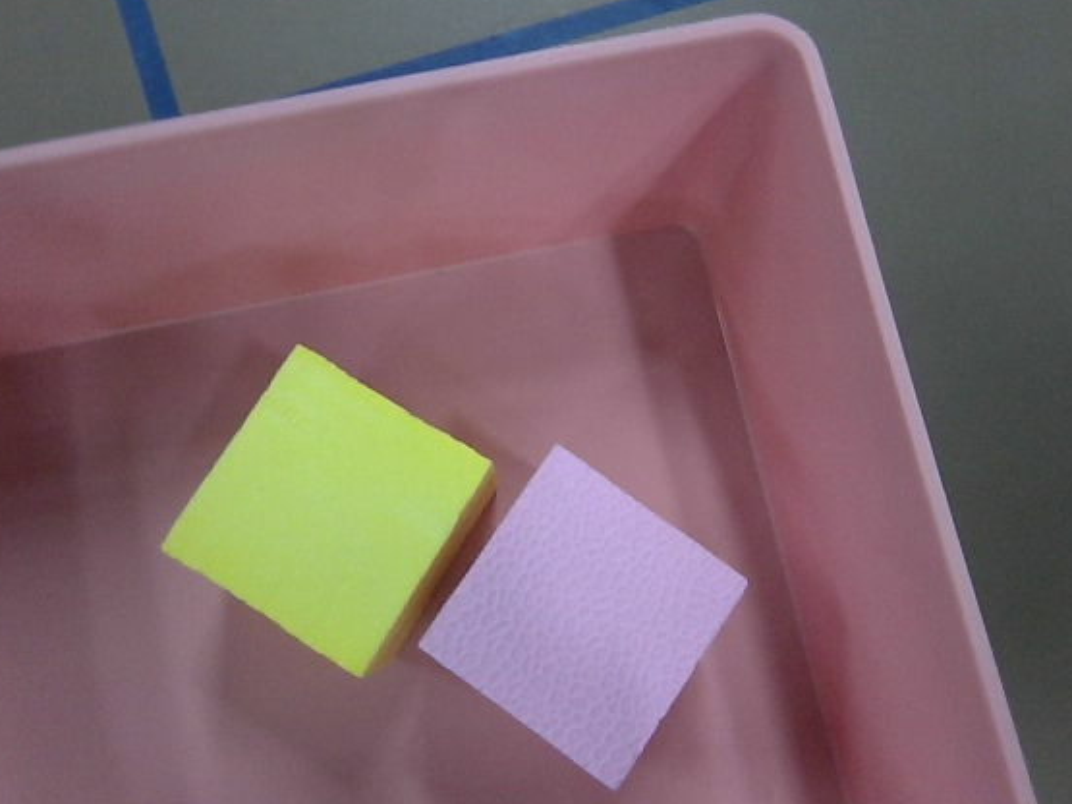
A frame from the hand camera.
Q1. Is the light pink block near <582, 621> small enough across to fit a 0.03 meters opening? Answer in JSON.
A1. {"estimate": false}

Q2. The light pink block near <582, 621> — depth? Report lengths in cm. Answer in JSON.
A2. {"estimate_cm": 23.9}

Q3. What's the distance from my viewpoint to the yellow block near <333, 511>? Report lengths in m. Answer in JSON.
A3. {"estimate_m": 0.248}

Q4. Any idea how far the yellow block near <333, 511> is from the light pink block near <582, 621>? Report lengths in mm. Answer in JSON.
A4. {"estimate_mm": 75}

